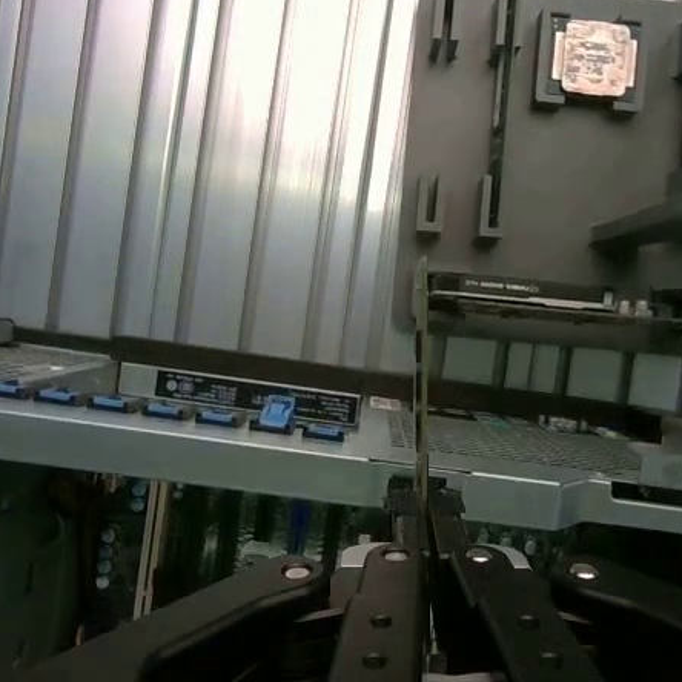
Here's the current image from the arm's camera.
From the image, the width of the square silver processor at pixel (595, 60) is estimated at 48 millimeters.
In camera coordinates, the square silver processor at pixel (595, 60) has a depth of 354 millimeters.
